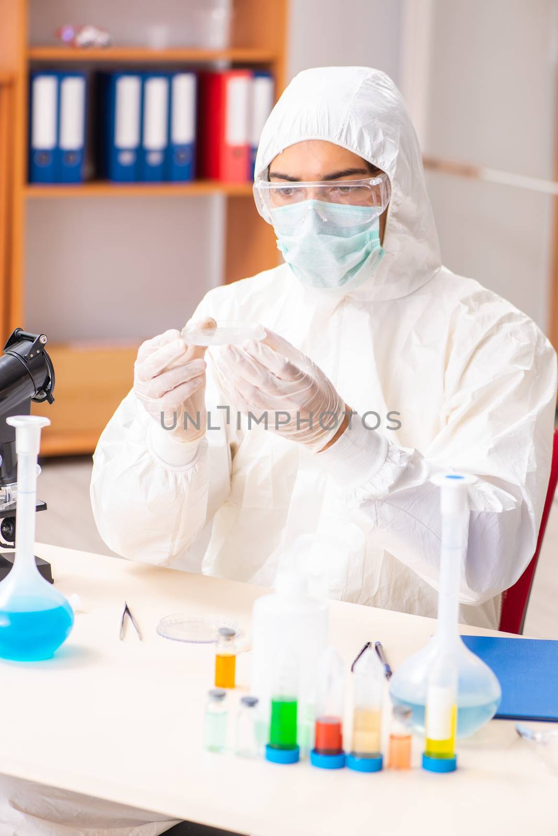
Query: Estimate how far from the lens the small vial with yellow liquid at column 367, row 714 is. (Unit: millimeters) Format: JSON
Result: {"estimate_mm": 1559}
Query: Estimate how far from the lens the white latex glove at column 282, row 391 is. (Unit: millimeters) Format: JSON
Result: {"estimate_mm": 1932}
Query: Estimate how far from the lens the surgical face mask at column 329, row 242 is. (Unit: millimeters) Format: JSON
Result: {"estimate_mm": 2203}
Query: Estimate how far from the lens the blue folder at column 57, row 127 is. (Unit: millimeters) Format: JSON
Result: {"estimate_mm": 4173}
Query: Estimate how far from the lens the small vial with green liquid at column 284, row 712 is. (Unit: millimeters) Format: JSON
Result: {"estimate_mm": 1566}
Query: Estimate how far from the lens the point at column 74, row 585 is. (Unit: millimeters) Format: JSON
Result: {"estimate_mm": 1987}
